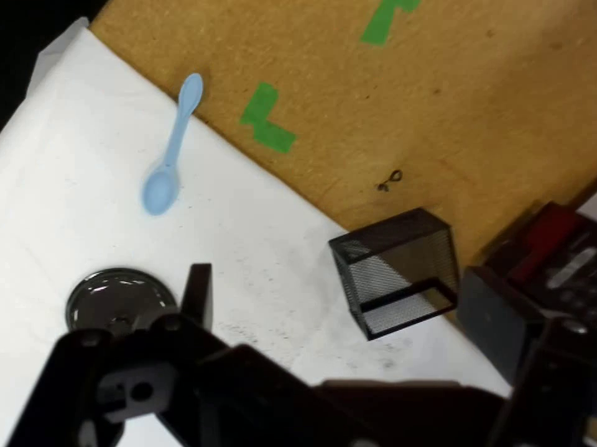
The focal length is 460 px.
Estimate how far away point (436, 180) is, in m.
0.497
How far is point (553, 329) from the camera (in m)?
0.115
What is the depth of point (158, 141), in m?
0.444
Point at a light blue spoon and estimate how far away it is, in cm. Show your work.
Position in the image: (161, 187)
Endpoints: (151, 214), (202, 81)
Size in pixels = √((202 - 151)² + (214 - 81)²) = 142 px
Real size ≈ 14.3 cm
Depth = focal length · real size / size in pixels = 460 · 14.3 / 142 = 46.3 cm
